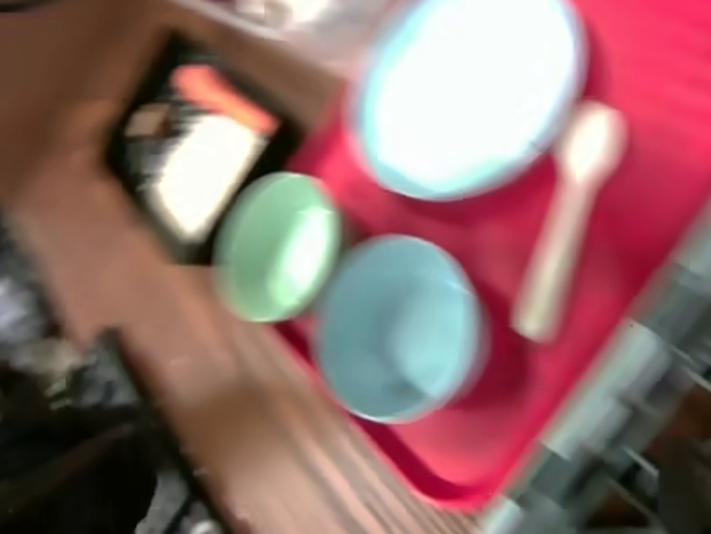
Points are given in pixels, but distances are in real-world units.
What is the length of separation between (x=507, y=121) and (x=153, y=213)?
42.3cm

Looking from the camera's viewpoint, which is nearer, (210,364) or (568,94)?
(568,94)

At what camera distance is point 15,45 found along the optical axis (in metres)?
0.77

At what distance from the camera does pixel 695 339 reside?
276mm

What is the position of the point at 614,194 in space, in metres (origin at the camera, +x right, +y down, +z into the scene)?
(0.161, -0.045, 0.344)

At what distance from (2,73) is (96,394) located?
47.0 cm

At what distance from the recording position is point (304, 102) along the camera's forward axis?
0.55 meters

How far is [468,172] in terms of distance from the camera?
1.341ft

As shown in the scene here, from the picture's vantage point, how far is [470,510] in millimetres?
356

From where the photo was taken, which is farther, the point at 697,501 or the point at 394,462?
the point at 394,462

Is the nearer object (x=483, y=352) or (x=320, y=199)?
(x=483, y=352)

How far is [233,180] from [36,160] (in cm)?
47.1

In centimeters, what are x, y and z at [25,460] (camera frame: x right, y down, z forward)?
(-23.7, 13.9, 43.8)

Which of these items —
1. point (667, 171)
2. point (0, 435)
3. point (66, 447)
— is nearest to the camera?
point (667, 171)

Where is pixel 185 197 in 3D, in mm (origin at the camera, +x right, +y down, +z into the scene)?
(-179, -74, 625)

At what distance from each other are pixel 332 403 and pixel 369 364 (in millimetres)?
56

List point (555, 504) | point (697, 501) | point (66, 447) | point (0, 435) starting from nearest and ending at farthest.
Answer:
1. point (697, 501)
2. point (555, 504)
3. point (0, 435)
4. point (66, 447)

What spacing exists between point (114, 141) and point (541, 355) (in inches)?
24.23

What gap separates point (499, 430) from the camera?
0.36 metres

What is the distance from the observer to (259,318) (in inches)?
17.97

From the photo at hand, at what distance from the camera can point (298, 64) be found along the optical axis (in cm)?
56.8

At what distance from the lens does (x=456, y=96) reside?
17.07 inches

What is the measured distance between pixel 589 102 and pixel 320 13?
0.22 m
